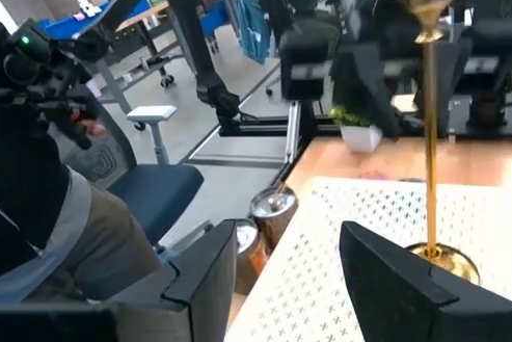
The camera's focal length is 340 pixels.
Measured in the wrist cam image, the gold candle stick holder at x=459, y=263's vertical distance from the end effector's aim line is 10.1 cm down.
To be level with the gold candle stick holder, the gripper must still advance 13.0 cm.
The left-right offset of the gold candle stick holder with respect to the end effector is 14.7 cm to the right.
